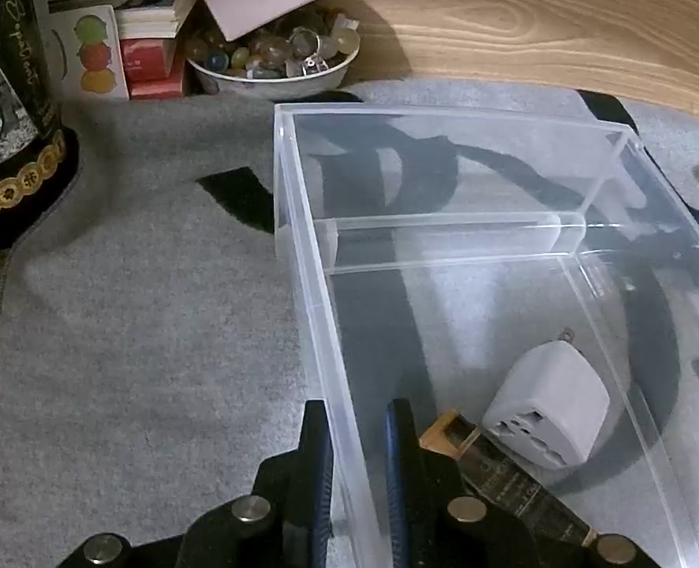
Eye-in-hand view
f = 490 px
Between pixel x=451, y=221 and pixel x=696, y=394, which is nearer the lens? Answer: Pixel x=696, y=394
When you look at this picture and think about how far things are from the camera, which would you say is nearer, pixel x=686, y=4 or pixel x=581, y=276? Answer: Pixel x=581, y=276
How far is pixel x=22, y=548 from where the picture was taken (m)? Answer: 0.127 m
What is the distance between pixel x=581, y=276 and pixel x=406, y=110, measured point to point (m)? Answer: 0.130 m
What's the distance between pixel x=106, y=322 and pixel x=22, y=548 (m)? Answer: 0.101 m
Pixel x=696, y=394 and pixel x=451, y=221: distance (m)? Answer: 0.137 m
